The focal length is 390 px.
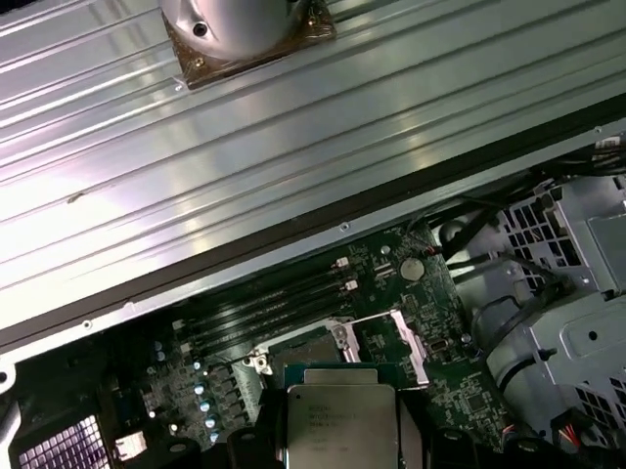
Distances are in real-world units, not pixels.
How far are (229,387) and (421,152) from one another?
281 millimetres

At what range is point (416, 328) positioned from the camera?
0.333m

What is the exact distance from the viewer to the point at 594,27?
0.386 m

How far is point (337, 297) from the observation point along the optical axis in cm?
33.4

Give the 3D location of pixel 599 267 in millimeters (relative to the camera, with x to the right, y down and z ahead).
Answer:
(191, 18, 254)

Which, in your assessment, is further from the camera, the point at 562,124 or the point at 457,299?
the point at 457,299

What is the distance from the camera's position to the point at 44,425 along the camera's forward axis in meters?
0.242

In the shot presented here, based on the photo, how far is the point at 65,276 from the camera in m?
0.382

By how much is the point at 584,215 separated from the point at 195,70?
36.1 cm

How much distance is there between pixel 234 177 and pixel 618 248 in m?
0.317

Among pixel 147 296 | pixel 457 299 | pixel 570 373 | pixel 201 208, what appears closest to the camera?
pixel 147 296

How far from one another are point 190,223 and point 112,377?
153mm

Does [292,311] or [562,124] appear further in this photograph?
[292,311]

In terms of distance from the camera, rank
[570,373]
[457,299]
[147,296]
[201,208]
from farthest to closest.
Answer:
[201,208] > [457,299] > [570,373] > [147,296]

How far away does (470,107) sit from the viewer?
0.382 metres

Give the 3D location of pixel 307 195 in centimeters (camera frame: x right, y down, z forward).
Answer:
(-0.4, -4.4, 38.2)

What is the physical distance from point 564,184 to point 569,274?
65mm

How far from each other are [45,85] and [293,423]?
17.30 inches

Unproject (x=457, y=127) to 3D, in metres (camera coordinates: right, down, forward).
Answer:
(0.145, -0.112, 0.383)

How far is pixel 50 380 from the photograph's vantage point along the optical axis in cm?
23.2

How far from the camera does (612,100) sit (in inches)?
7.78

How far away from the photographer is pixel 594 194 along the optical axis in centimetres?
25.9

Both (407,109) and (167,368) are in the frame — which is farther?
(407,109)
